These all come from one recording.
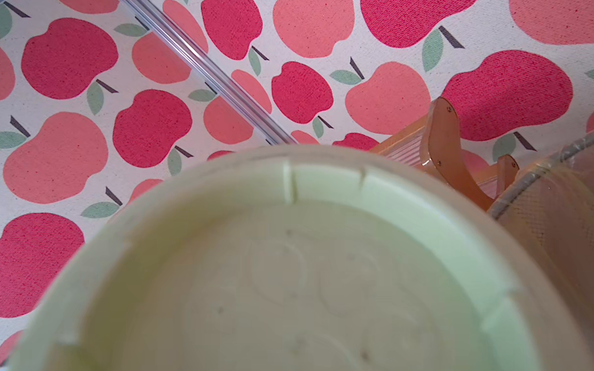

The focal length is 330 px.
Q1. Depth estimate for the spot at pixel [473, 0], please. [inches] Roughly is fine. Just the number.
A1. 17

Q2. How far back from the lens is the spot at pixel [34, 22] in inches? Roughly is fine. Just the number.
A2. 28

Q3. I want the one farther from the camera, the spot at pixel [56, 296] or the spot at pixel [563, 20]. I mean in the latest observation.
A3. spot at pixel [563, 20]

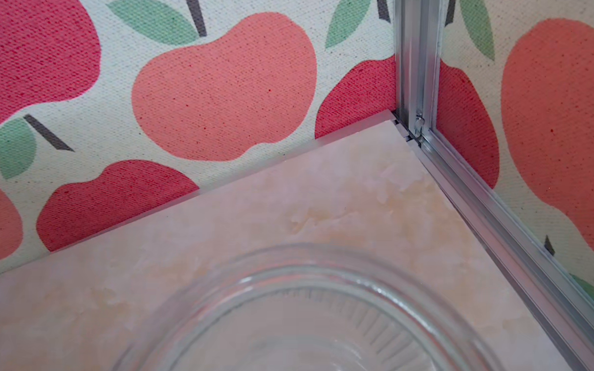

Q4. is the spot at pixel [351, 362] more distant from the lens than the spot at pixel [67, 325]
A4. no

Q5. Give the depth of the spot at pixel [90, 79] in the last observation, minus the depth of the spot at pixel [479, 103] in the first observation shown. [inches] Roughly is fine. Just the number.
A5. -9

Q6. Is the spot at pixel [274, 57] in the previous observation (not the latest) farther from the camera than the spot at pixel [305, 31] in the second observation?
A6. yes

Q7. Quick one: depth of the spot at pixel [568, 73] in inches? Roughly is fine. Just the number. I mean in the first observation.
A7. 17

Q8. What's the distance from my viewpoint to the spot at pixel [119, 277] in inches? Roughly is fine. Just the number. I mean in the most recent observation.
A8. 12

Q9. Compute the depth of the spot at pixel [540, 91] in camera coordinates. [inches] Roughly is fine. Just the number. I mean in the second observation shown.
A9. 10

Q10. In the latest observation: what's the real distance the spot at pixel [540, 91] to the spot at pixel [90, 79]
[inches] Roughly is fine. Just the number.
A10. 15

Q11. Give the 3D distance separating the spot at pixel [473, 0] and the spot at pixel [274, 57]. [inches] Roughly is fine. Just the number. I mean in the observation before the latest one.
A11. 16

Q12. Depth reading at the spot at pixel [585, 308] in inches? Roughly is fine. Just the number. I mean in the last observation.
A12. 10

